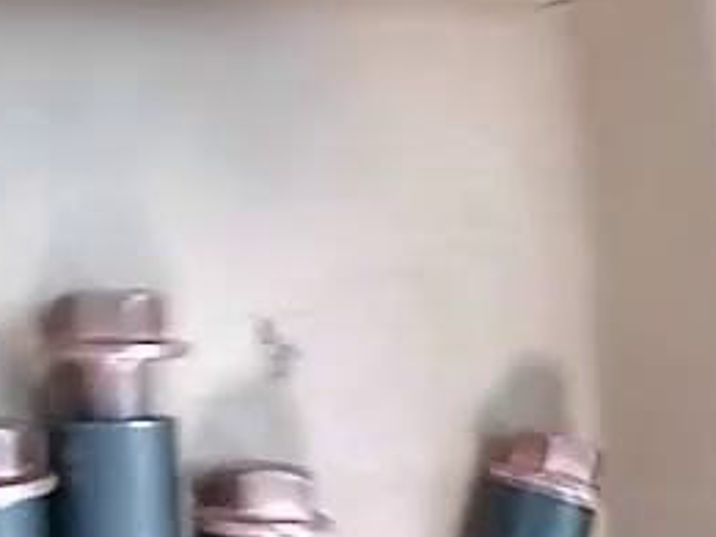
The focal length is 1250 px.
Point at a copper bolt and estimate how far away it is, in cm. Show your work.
Position in the image: (108, 337)
Opposite edges: (50, 353), (183, 353)
Apparent size = 183 − 50 = 133 px
True size ≈ 2.1 cm
Depth = focal length × true size ÷ apparent size = 1250 × 2.1 ÷ 133 = 19.7 cm
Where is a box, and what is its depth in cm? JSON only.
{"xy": [433, 128], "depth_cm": 23.2}
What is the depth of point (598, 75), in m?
0.24
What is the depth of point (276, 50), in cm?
21.8
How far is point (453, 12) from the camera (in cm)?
23.4
